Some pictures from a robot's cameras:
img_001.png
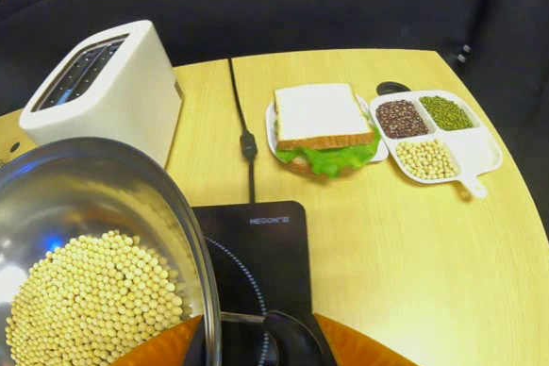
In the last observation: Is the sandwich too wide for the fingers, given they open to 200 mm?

No

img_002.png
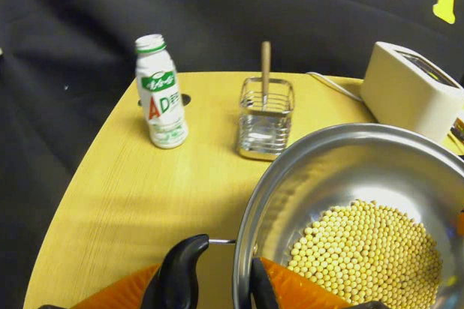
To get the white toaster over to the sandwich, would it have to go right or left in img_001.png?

Right

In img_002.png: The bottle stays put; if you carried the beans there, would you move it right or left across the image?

Left

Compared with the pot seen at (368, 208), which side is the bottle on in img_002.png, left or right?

Left

